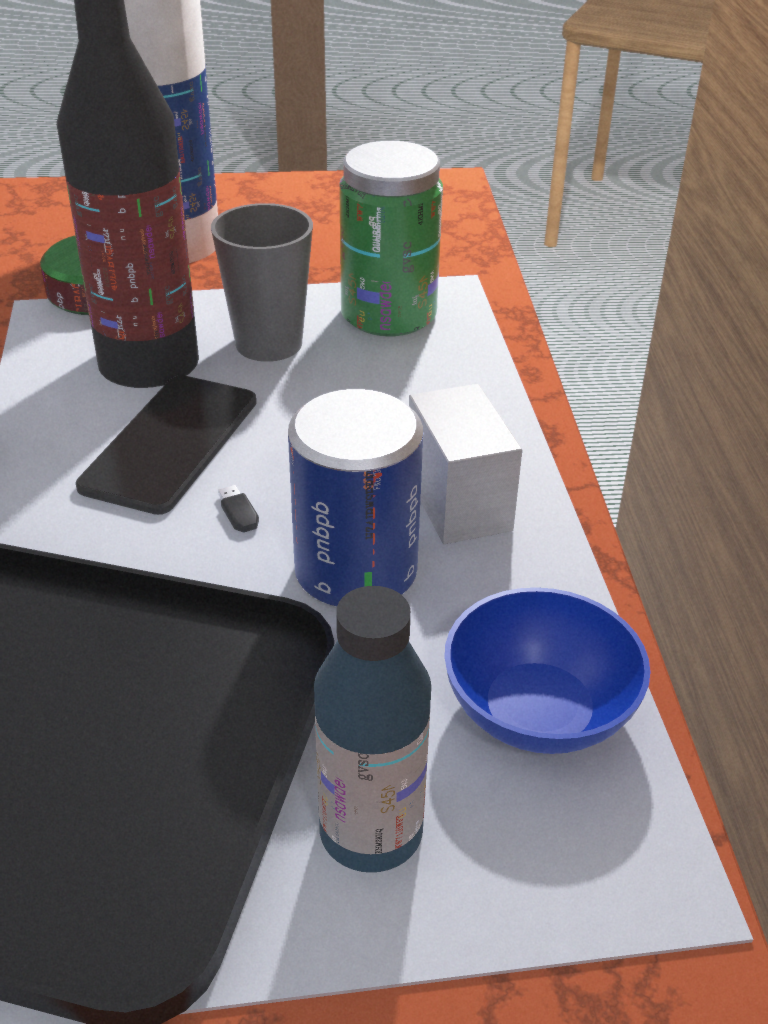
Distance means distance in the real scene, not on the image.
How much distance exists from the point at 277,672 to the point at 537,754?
147mm

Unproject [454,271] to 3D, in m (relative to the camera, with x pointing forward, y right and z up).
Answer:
(0.996, 0.061, 0.209)

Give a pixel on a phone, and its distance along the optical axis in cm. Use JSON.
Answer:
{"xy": [167, 445], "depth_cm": 77.8}

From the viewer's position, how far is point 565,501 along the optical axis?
29.56 inches

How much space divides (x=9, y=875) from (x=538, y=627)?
0.298 metres

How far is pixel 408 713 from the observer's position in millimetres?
475

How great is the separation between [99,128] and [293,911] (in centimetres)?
49.0

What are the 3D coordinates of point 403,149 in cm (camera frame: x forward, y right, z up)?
(86.1, 1.5, 27.2)

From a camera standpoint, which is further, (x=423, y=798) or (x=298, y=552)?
(x=298, y=552)

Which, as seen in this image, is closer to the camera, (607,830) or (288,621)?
(607,830)

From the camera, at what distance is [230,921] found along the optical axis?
504 mm

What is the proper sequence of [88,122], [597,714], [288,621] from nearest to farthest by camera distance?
[597,714], [288,621], [88,122]

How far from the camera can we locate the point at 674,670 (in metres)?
1.297

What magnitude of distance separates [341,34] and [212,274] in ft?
9.543

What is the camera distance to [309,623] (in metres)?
0.652

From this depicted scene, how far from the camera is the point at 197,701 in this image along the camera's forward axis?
2.007ft

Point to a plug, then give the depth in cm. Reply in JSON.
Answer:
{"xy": [238, 509], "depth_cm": 72.7}

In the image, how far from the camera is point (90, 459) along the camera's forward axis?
0.779 m

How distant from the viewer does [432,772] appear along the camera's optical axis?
1.909ft
